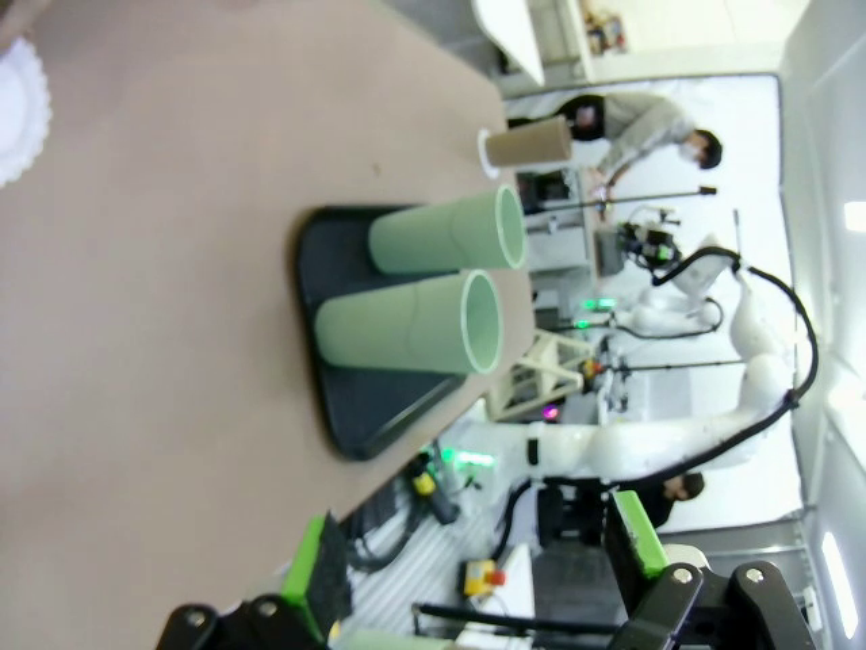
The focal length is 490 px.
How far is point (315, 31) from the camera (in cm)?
45.8
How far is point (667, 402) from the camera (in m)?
2.236
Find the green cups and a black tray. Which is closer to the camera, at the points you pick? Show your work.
Green cups: at (413, 327), depth ≈ 40.1 cm
Black tray: at (353, 406), depth ≈ 50.5 cm
Depths: 40.1 < 50.5
Closer to the camera: green cups
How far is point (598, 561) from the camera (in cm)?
316.7
